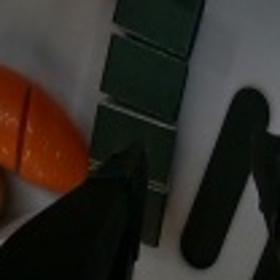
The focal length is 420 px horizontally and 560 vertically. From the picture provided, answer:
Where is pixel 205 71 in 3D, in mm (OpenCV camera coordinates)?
(34, -26, 214)

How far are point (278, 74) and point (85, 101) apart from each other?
0.101 meters

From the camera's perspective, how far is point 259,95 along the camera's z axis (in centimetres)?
21.1

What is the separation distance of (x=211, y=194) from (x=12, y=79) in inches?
4.27

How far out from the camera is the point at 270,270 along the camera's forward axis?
0.732 ft

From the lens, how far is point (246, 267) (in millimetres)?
222

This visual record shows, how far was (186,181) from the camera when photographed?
0.222 meters

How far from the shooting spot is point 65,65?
22.4cm

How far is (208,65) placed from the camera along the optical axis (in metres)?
0.214

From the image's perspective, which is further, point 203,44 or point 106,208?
point 203,44

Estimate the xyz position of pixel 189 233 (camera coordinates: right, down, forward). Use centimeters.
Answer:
(2.7, 3.7, 22.5)

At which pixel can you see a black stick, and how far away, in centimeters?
[225, 178], 21.9 centimeters

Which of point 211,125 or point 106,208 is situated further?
point 211,125

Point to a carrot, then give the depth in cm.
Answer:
[17, 125], 20.3 cm

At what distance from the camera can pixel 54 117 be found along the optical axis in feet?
0.687

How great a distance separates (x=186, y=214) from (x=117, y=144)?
0.050 metres

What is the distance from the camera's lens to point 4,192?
8.86 inches
